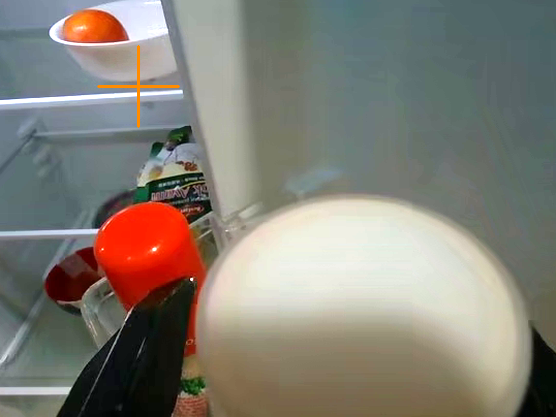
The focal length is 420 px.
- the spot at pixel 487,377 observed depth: 67 millimetres
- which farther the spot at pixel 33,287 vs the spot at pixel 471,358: the spot at pixel 33,287
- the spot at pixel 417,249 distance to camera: 70 millimetres
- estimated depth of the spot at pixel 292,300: 68 millimetres
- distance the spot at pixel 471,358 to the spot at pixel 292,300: 30 millimetres
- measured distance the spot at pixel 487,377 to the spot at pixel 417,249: 23 millimetres
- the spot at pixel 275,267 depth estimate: 72 millimetres
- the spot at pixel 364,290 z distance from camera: 68 millimetres
